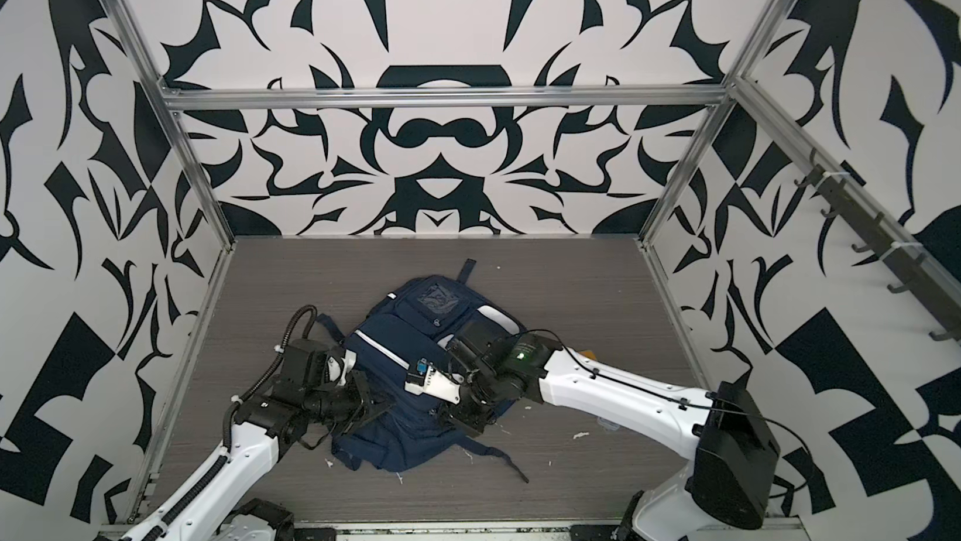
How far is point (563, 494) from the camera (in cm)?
82.0
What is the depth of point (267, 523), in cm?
64.4
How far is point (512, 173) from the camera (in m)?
1.143
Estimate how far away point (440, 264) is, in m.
1.167
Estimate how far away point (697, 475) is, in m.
0.451
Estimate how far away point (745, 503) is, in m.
0.431
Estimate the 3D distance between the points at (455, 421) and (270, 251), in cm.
80.5
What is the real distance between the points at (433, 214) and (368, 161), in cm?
24.0
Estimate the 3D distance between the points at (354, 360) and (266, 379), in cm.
18.6
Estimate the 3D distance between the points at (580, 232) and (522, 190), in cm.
24.3
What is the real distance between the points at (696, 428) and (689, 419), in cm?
1.1
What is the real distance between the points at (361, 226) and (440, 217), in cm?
22.7
